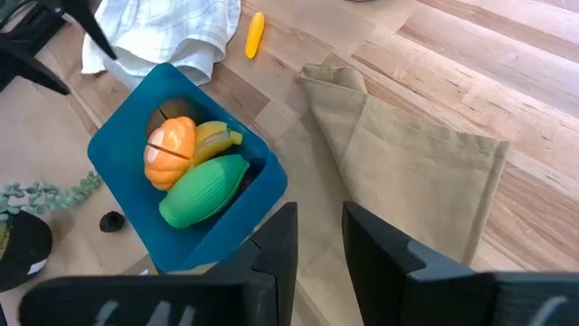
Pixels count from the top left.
How far must the jaws travel forward to reach the level of the yellow banana at (215, 139) (cm)? Tell me briefly.
The yellow banana at (215, 139): 18.8cm.

How far forward along the gripper's axis does the blue container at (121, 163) sit relative to the gripper's fingertips (cm)? Tell me briefly.
Something like 20.1cm.

Is the pointing axis of your fingers within 4cm of the yellow banana at (215, 139)?
No.

